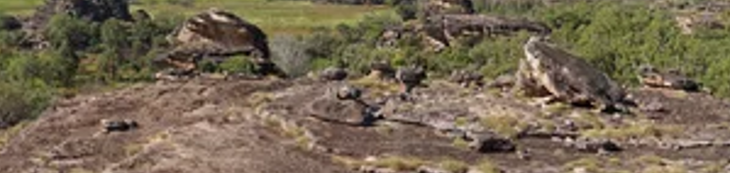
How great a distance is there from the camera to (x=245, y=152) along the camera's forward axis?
31198 millimetres

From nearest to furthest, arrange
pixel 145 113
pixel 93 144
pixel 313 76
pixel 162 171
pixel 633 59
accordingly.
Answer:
pixel 162 171 → pixel 93 144 → pixel 145 113 → pixel 313 76 → pixel 633 59

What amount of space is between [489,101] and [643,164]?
11410mm

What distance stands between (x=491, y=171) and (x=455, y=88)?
56.7 ft

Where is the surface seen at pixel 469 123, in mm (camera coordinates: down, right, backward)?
(1431, 4115, -37751)

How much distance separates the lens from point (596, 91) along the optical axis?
40.9 meters

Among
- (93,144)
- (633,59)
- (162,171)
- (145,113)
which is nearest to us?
(162,171)

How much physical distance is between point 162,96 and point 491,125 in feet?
50.4

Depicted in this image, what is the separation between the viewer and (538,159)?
108 feet

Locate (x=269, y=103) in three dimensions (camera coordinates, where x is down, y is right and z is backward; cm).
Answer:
(70, -393, -3996)

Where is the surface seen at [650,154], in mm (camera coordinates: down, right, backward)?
(2381, 9959, -33526)

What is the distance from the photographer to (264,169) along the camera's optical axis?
96.3 ft

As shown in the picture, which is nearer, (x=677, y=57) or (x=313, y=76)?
(x=313, y=76)

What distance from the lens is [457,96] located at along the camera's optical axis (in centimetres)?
4413

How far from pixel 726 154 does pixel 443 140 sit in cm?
983

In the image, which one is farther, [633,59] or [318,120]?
[633,59]

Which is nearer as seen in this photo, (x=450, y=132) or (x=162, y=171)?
(x=162, y=171)

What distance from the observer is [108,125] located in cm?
3576

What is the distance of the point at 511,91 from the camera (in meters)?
44.7

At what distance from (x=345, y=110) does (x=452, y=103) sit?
6.35 meters

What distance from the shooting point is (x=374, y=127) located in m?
36.6

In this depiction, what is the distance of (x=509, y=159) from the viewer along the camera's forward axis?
32612 mm

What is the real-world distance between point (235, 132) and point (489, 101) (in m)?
13.1
